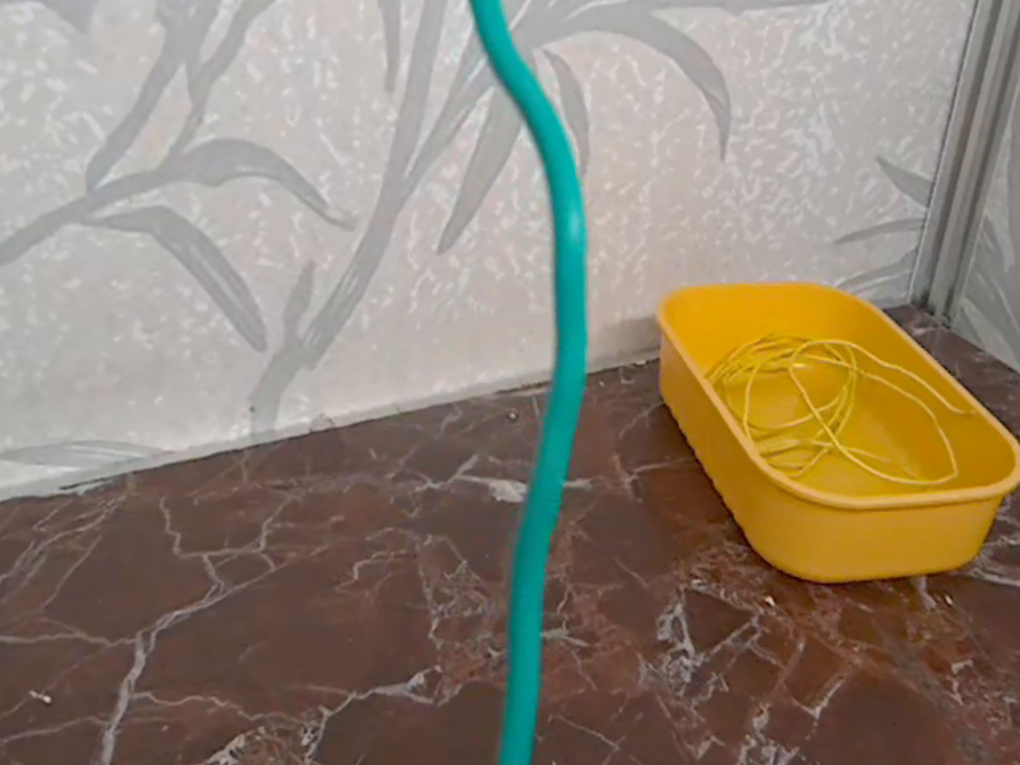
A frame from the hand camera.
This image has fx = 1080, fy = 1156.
Query: Hey, can you tell me if the yellow tub at <834, 528> is wider than 0.3 m?
A) No
B) Yes
Result: A)
Query: If we moved the yellow tub at <834, 528> instead of the camera, which way sideways would it need to go to be horizontally centred in the photo?
A) right
B) left
Result: B)
